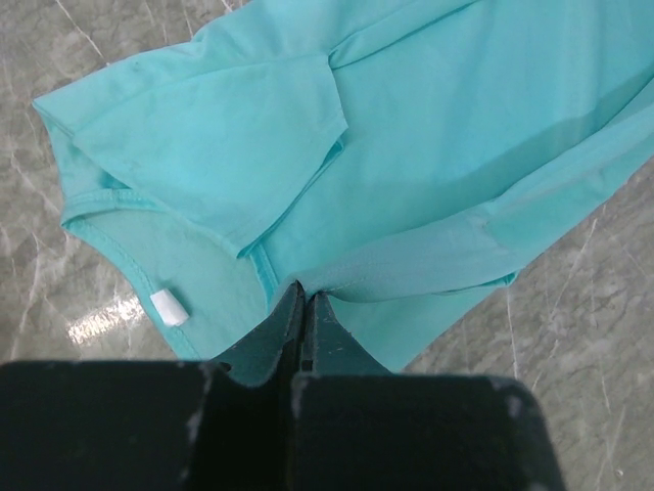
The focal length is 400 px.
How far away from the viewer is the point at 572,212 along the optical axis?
30.6cm

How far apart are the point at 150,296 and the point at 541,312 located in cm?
30.0

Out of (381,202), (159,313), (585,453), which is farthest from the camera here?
(585,453)

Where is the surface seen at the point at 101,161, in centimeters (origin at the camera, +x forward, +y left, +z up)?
(26.8, 15.1, 5.9)

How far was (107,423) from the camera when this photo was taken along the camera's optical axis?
31 mm

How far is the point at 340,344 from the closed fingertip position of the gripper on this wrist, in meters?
0.06

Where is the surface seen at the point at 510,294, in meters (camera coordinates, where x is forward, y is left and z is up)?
(0.317, -0.147, -0.037)

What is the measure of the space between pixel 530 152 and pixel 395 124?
0.11m

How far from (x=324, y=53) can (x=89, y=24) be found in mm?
172

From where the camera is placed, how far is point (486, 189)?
1.021 ft

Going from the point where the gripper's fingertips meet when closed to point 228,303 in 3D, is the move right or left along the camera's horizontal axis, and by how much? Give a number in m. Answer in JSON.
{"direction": "left", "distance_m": 0.064}

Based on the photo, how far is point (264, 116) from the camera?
285mm

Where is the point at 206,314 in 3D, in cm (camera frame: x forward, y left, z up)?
(28.7, 8.5, -4.8)

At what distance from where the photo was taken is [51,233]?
0.28 metres

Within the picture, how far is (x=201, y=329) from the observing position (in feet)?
0.94

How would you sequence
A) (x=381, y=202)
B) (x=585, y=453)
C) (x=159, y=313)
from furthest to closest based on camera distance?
(x=585, y=453)
(x=381, y=202)
(x=159, y=313)

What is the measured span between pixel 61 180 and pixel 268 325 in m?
0.25

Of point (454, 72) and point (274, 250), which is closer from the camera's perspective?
point (274, 250)

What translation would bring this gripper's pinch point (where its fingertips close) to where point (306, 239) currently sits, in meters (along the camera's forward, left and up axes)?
(0.142, 0.008, 0.024)

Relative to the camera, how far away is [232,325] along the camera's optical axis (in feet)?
0.95

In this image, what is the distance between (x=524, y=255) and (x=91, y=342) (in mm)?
314

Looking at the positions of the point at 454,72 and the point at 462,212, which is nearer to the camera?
the point at 462,212

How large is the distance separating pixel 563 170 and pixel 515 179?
3.4 centimetres

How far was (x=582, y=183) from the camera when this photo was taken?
303 mm

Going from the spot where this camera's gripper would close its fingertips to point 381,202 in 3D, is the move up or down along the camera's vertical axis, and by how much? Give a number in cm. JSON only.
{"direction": "up", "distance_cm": 5.2}

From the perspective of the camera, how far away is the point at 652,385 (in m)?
0.33

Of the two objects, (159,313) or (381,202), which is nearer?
(159,313)
